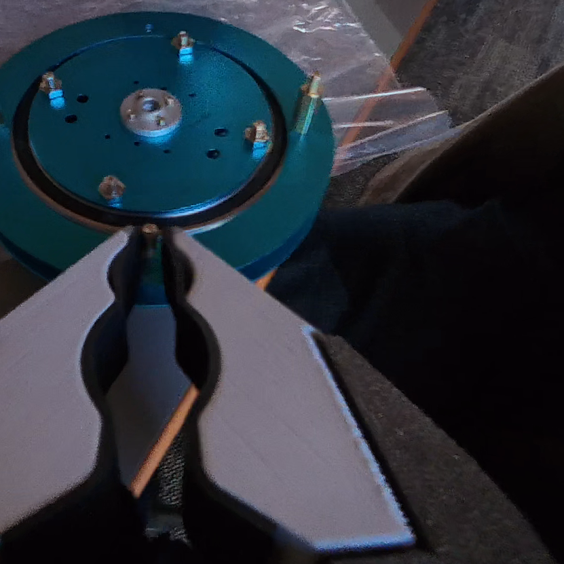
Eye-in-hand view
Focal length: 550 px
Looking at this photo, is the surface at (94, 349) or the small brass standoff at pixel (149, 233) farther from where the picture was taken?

I'd go with the small brass standoff at pixel (149, 233).

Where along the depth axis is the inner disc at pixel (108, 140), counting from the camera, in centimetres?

Roughly 16.6 centimetres from the viewpoint.

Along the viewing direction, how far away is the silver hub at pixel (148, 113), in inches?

The depth is 6.7 inches.

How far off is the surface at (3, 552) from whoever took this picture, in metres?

The camera is 0.057 metres from the surface at (3, 552).

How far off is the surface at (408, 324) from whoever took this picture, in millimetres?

Maybe 364 millimetres.

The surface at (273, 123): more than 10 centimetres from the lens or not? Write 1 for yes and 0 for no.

1

